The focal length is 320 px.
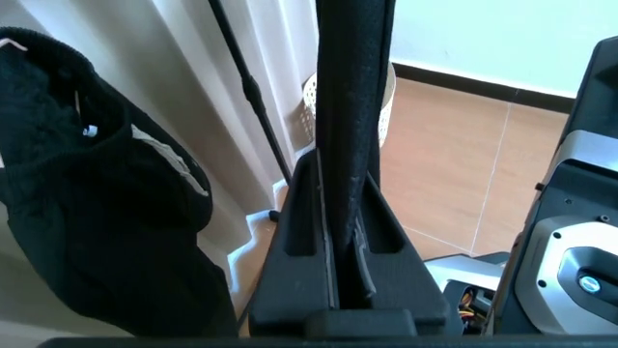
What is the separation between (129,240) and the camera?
35.4cm

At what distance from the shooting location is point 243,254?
1337mm

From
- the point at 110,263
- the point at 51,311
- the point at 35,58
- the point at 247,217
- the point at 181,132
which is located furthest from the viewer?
the point at 247,217

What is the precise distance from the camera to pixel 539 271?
331 mm

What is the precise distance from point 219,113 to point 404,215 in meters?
0.851

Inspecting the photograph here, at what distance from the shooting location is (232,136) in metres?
0.963

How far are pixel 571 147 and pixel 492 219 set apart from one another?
0.953 meters

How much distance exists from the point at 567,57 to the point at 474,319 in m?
1.096

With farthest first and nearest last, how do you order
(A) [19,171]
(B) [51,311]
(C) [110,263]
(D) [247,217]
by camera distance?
1. (D) [247,217]
2. (B) [51,311]
3. (C) [110,263]
4. (A) [19,171]

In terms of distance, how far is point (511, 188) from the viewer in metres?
1.274

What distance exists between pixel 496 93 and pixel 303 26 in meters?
1.075

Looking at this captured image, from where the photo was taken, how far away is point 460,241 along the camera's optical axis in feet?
3.952

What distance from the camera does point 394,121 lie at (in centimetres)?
160.4

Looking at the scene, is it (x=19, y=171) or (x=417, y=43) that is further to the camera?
(x=417, y=43)

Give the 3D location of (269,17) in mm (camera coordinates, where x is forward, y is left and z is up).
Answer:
(852, 94, 425)

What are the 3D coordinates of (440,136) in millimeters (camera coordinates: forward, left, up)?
(1491, -651, 177)

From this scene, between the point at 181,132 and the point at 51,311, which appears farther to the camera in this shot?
the point at 181,132

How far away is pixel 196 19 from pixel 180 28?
0.040m

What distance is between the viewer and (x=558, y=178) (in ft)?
1.279

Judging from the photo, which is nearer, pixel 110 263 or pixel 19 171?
pixel 19 171

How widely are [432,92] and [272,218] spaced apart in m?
1.077

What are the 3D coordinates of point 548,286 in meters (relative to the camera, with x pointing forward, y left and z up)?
(0.321, -0.255, -0.118)

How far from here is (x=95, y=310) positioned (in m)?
0.267
